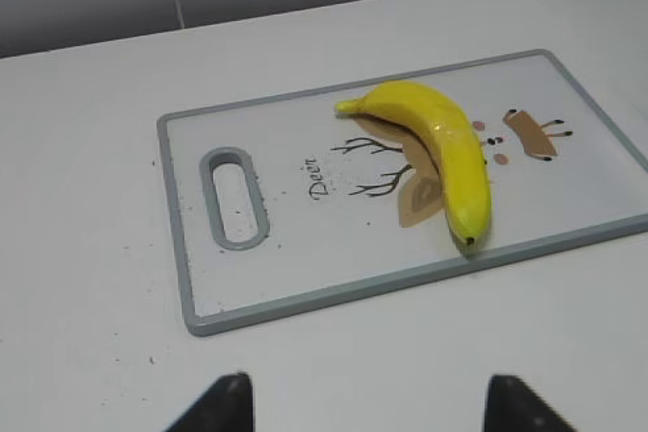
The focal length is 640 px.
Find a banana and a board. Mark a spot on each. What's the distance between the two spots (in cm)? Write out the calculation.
Banana: pixel (415, 106), depth ~ 50.7 cm
Board: pixel (304, 210), depth ~ 47.6 cm
Offset across the image ~ 11.9 cm
Depth offset = 50.7 - 47.6 = 3.1 cm
Straight-line distance = sqrt(offset across the image**2 + depth offset**2) = sqrt(11.9**2 + 3.1**2) = 12.3 cm
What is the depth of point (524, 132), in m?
0.531
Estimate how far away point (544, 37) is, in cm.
63.1
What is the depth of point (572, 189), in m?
0.488
